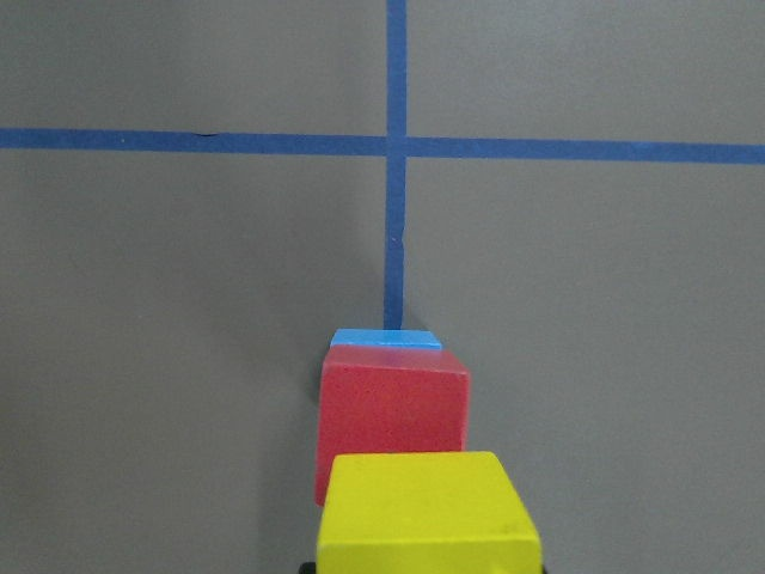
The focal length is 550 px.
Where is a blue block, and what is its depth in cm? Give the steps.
Position in the image: (371, 337)
Opposite edges: (335, 335), (438, 340)
Size in pixels = √((438 − 335)² + (340 − 335)²) = 103 px
True size ≈ 4.7 cm
Depth = focal length × true size ÷ size in pixels = 550 × 4.7 ÷ 103 = 25.1 cm
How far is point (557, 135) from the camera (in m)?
0.280
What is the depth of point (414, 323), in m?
0.283
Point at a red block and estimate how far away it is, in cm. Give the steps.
Position in the image: (391, 400)
Opposite edges: (320, 424), (465, 432)
Size in pixels = √((465 − 320)² + (432 − 424)²) = 145 px
True size ≈ 5.1 cm
Depth = focal length × true size ÷ size in pixels = 550 × 5.1 ÷ 145 = 19.3 cm
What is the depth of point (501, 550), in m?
0.129
